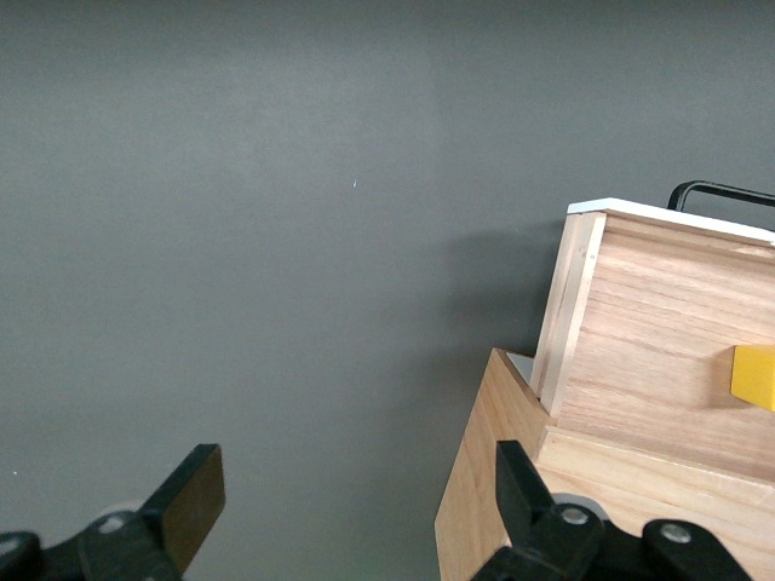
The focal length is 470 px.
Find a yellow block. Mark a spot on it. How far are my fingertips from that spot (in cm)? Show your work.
Where the fingertips would meet: pixel (361, 473), depth ≈ 16.4 cm
Yellow block: pixel (755, 360), depth ≈ 42.3 cm
Forward = object depth - fingertip depth = 42.3 - 16.4 = 25.9 cm
Right of the fingertips ≈ 34.1 cm
Down from the fingertips ≈ -0.4 cm
Distance = sqrt(forward^2 + right^2 + down^2) = sqrt(25.9^2 + 34.1^2 + (-0.4)^2) = 42.8 cm
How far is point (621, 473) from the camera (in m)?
0.368
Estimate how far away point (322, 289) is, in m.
0.558
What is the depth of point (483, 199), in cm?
53.3
